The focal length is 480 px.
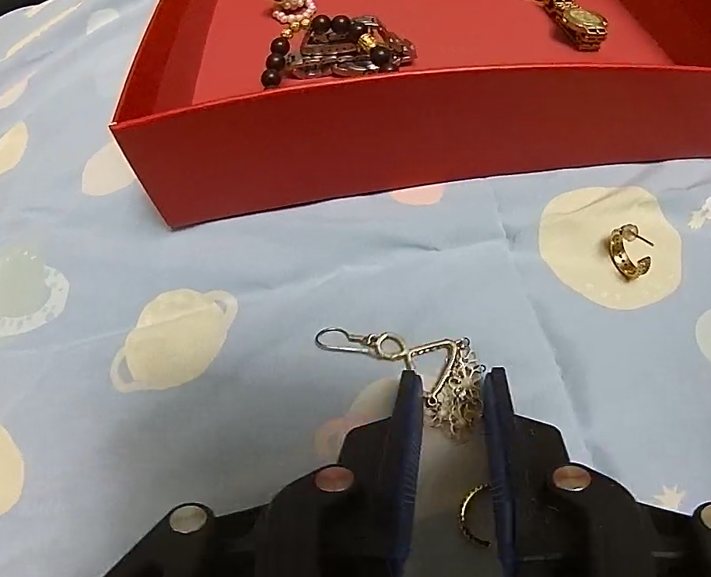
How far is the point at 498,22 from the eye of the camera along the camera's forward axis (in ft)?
0.676

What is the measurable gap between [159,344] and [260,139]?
0.069m

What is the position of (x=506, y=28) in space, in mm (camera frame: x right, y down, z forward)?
(69, -129, 204)

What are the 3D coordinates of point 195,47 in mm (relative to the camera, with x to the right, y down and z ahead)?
(-79, -107, 194)

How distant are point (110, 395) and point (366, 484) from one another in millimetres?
95

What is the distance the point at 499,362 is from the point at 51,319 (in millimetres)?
152

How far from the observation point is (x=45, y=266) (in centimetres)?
15.9

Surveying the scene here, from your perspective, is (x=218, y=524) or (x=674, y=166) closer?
(x=218, y=524)

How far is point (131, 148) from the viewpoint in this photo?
0.122 m

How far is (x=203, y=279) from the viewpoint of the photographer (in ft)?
0.495

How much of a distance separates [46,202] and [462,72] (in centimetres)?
17.3

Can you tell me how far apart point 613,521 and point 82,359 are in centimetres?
15.3

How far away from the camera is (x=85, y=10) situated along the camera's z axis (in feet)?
0.825

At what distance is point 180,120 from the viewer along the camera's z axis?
11.8 centimetres

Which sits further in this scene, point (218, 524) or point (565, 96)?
point (565, 96)

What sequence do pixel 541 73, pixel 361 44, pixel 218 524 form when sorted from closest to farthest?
pixel 218 524, pixel 541 73, pixel 361 44

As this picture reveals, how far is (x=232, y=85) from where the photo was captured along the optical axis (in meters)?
0.192

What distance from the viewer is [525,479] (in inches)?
3.04

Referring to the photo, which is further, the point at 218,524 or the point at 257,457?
the point at 257,457

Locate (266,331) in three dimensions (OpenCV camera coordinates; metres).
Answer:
(-0.027, 0.013, 0.141)

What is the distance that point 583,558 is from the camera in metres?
0.058

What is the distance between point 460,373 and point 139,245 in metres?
0.116

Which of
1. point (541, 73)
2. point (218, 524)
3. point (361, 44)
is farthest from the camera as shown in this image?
point (361, 44)
